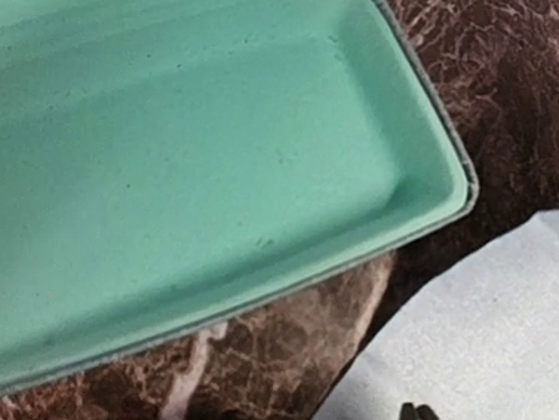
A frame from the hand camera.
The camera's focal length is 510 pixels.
- pixel (309, 272) z-depth: 95 millimeters
- farther from viewpoint pixel (260, 109) vs pixel (215, 315): Pixel (260, 109)
- depth of pixel (2, 211): 99 millimeters
